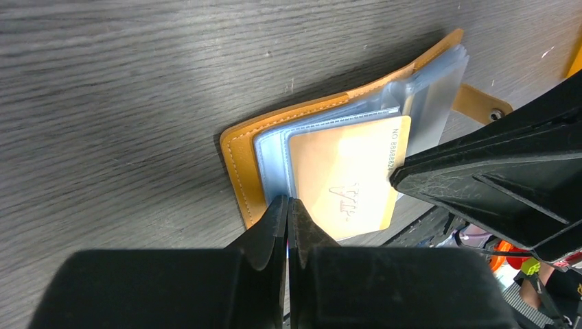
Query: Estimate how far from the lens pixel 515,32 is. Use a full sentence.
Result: The camera sees pixel 515,32 at a depth of 9.2 in.
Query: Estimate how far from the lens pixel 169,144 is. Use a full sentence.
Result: The camera sees pixel 169,144 at a depth of 4.1 in.
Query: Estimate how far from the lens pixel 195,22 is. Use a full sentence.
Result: The camera sees pixel 195,22 at a depth of 3.5 in.
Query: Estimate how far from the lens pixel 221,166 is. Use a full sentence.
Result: The camera sees pixel 221,166 at a depth of 4.9 in.
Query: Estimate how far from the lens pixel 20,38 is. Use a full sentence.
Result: The camera sees pixel 20,38 at a depth of 2.7 in.
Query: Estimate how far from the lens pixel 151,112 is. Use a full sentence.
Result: The camera sees pixel 151,112 at a depth of 3.7 in.
